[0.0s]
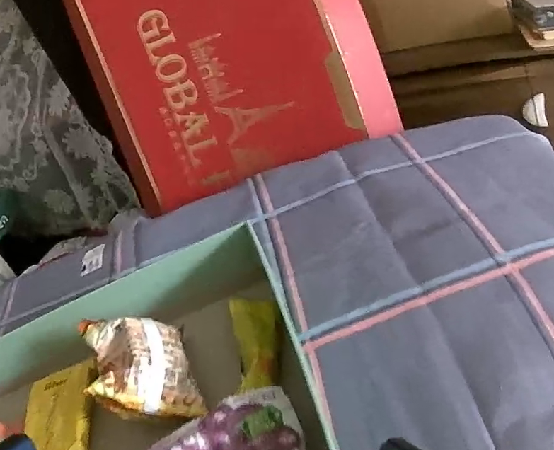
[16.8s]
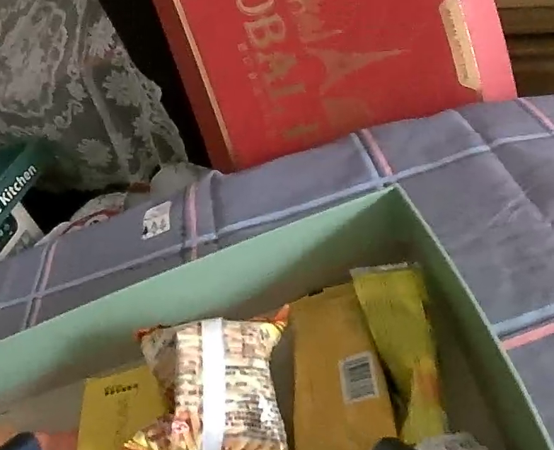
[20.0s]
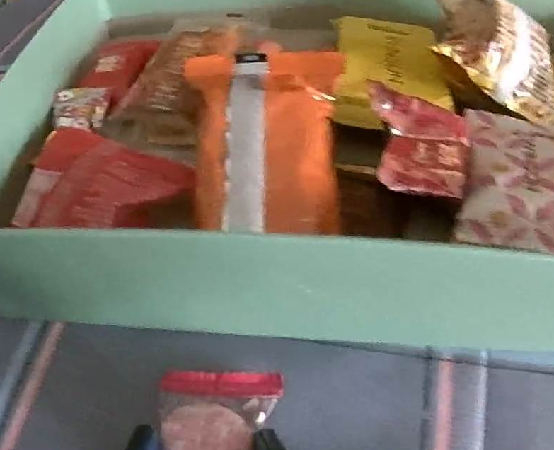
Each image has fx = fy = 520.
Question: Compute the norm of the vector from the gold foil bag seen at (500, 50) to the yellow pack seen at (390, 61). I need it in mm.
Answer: 61 mm.

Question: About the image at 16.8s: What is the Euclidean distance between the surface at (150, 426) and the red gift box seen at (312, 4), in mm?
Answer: 424 mm.

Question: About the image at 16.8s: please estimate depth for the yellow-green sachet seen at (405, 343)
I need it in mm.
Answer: 246 mm.

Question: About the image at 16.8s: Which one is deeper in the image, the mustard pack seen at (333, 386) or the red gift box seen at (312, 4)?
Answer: The red gift box.

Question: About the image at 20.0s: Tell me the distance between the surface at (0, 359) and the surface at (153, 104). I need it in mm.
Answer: 134 mm.

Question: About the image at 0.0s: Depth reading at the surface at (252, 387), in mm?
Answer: 301 mm.

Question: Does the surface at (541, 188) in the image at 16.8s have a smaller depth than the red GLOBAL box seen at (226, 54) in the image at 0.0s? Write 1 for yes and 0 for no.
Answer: 1

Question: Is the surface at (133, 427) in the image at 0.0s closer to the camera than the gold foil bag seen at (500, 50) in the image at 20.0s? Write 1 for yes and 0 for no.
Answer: 0

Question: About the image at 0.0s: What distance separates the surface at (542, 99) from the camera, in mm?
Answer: 628 mm.

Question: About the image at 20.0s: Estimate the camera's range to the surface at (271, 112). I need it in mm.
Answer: 206 mm.

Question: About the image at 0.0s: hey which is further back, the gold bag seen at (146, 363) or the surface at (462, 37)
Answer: The surface at (462, 37).

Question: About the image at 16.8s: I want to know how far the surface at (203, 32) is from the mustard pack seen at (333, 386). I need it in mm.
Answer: 409 mm.

